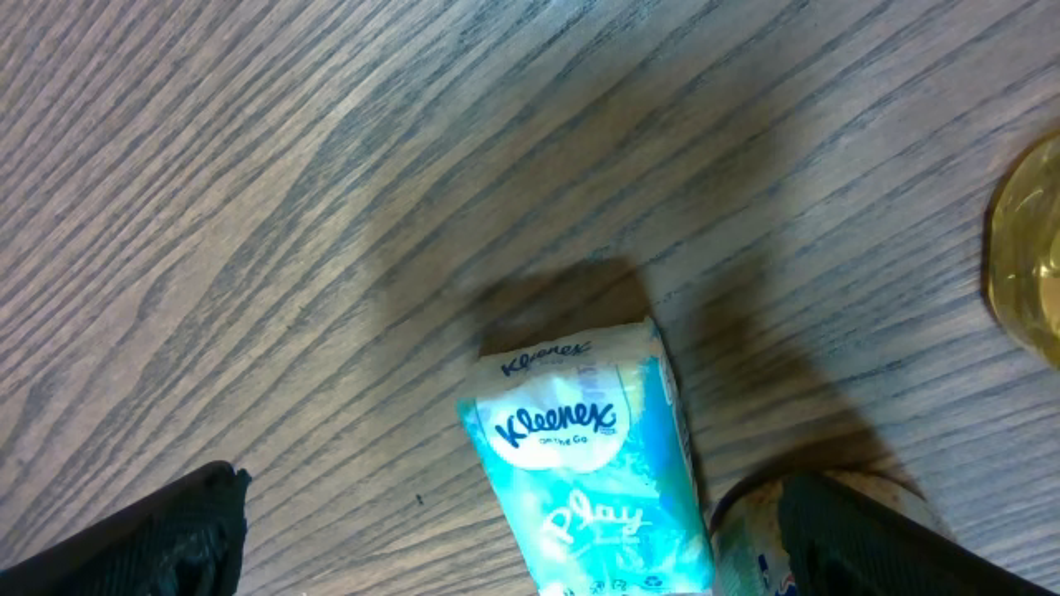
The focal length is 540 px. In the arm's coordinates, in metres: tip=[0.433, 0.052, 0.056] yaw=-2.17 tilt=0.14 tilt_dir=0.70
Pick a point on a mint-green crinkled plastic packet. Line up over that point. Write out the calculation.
Mint-green crinkled plastic packet: at (568, 411)
Where the gripper would land: (546, 383)
Offset right in the picture ≈ 0.005 m
Offset up in the picture ≈ -0.006 m
Picture right, in the arm's axes = (cos(yaw), sin(yaw)) = (cos(-2.17), sin(-2.17)) = (-0.564, -0.826)
Picture up, in the arm's axes = (-sin(yaw), cos(yaw)) = (0.826, -0.564)
Move = offset right × picture right + offset up × picture up = 0.005 × (-0.564, -0.826) + (-0.006) × (0.826, -0.564) = (-0.008, -0.001) m
New position = tip + move = (0.433, 0.052) + (-0.008, -0.001) = (0.425, 0.051) m
Distance to move = √((-0.008)² + (-0.001)²) = 0.008 m
Lined up to begin with (within 0.02 m)? 0.008 < 0.02, so yes
